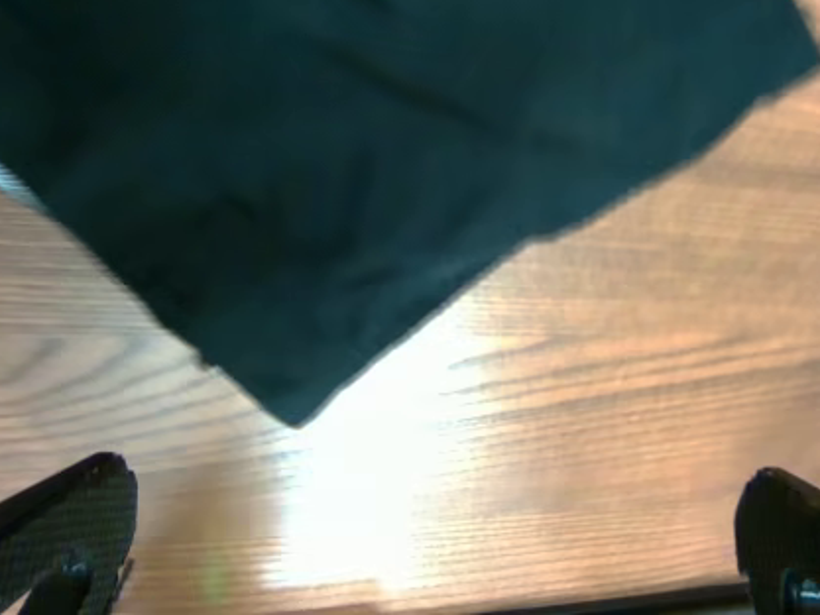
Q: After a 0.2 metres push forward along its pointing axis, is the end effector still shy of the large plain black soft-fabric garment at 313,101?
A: no
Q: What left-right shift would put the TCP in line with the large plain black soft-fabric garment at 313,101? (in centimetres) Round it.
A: I'd say 4 centimetres to the left.
